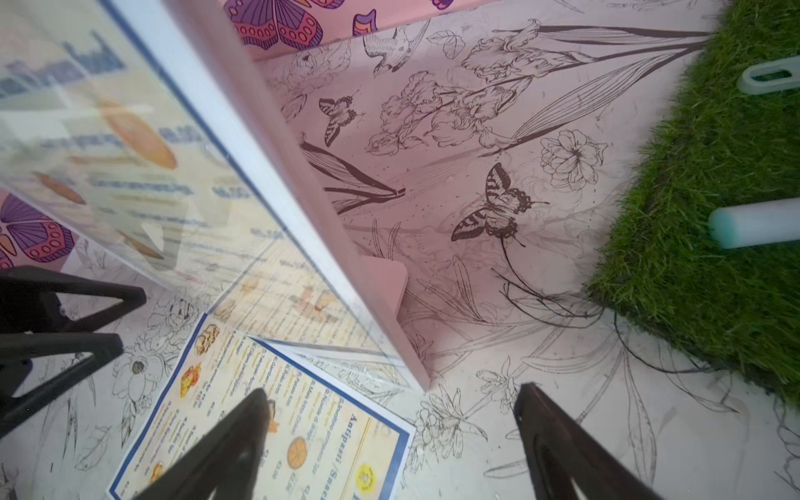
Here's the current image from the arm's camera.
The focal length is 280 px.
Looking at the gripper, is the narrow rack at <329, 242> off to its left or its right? left
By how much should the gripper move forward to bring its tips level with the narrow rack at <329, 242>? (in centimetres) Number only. 1.6
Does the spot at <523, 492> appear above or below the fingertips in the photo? below
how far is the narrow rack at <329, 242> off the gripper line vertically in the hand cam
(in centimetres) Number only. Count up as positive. +4.9
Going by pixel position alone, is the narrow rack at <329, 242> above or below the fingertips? above
